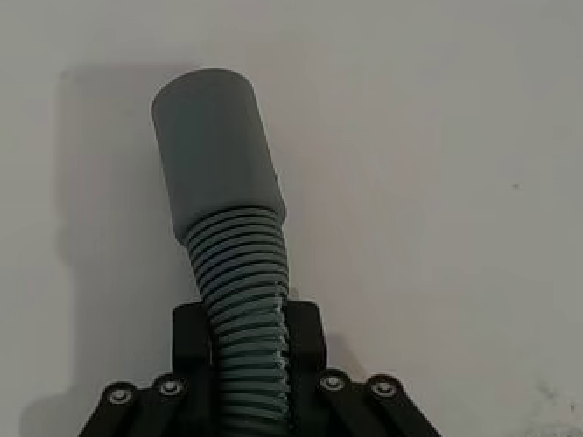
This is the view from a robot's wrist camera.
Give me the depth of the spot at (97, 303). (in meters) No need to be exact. 0.15 meters
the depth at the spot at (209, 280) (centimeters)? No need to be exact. 15 centimeters
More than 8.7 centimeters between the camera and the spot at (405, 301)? Yes
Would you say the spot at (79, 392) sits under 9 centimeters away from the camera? No
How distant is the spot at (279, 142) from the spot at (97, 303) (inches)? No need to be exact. 2 inches
